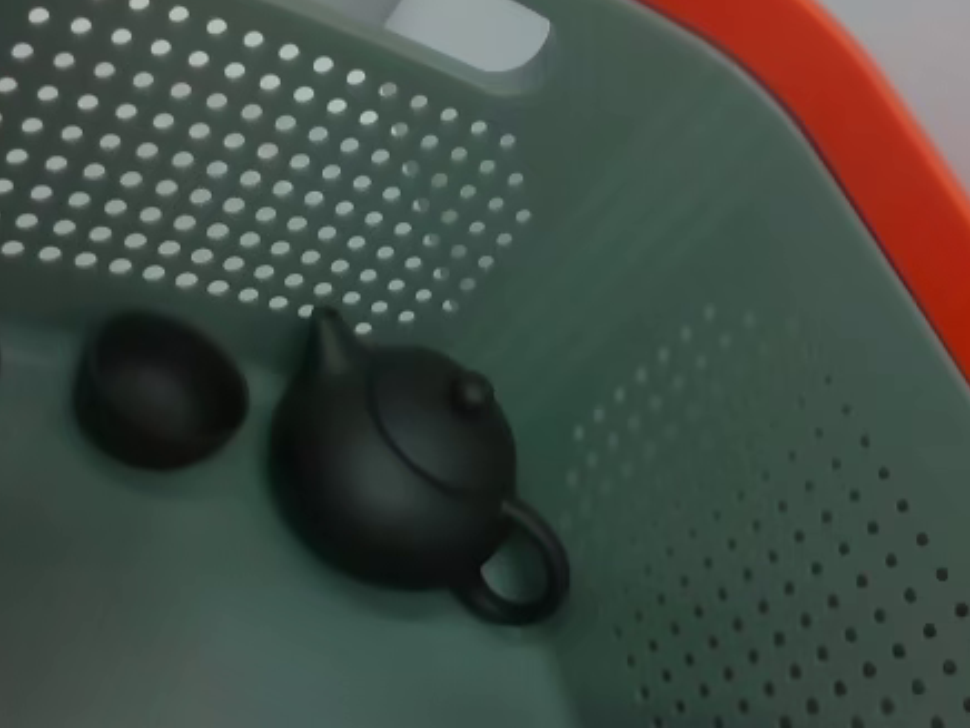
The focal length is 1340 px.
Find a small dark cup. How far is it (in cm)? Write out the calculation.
Position in the image: (159, 386)
Edge pixels: (86, 354), (229, 436)
Size in the image = sqrt((229 - 86)^2 + (436 - 354)^2) = 165 px
True size: about 4.4 cm
Depth = focal length * true size / size in the image = 1340 * 4.4 / 165 = 35.7 cm
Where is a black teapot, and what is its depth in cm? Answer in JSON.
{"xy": [408, 468], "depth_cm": 38.2}
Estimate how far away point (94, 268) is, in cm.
36.9
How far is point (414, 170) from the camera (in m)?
0.38
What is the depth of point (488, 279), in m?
0.42
